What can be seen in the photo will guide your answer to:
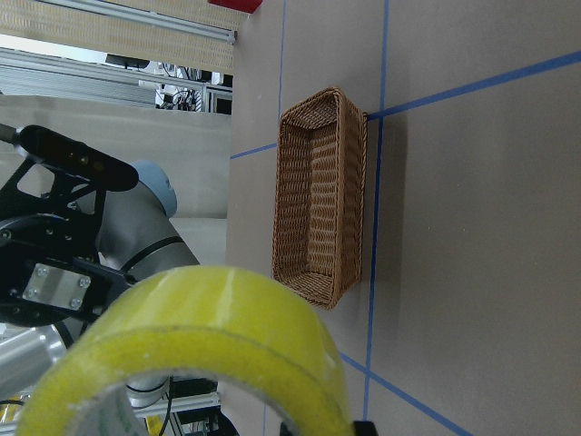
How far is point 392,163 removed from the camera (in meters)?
0.608

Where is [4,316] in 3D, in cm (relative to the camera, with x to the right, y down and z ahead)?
(-17.4, 6.1, 25.4)

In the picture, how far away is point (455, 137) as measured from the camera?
50.2 centimetres

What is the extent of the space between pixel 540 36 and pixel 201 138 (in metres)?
1.612

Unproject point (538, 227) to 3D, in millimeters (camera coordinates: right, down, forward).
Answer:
(239, 11, 403)

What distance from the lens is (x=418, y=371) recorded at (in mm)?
543

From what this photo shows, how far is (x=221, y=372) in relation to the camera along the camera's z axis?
112 mm

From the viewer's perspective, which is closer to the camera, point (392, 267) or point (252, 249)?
point (392, 267)

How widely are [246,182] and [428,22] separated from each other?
2.428ft

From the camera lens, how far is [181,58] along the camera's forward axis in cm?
177.4

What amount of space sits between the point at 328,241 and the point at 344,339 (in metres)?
0.168

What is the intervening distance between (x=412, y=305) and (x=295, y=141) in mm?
402

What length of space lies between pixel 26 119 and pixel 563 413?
184.3 centimetres

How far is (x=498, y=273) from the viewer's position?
0.441 metres

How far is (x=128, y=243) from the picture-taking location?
1.329 ft

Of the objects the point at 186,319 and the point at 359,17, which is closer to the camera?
the point at 186,319

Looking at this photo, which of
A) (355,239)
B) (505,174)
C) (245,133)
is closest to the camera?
(505,174)

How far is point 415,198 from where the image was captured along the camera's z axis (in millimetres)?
561

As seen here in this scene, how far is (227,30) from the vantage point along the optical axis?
132.6 cm

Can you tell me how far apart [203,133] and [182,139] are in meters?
0.099

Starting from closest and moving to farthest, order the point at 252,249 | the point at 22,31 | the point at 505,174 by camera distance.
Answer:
the point at 505,174 → the point at 252,249 → the point at 22,31

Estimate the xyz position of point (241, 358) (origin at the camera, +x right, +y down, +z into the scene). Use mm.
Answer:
(-13, 38, 112)

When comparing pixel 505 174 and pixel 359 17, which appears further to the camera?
pixel 359 17
